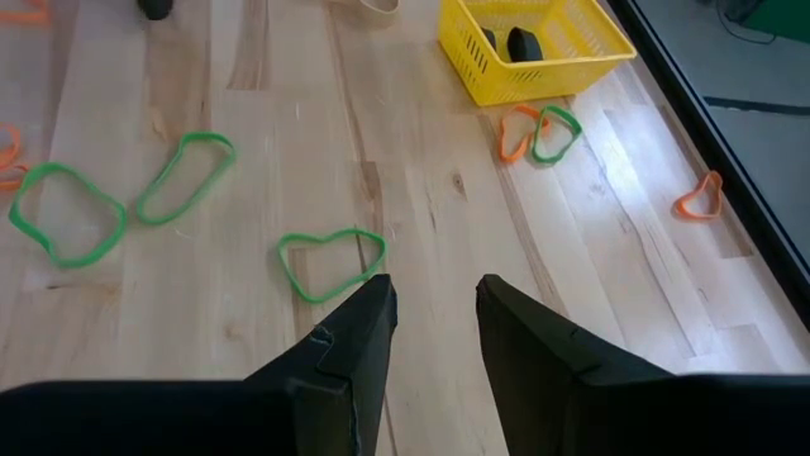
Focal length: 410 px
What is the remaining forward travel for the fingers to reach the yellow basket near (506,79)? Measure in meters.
Approx. 0.244m.
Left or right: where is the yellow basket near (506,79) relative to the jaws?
Right.
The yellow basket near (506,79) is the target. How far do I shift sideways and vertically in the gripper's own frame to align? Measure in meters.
Right 0.070m / up 0.049m.
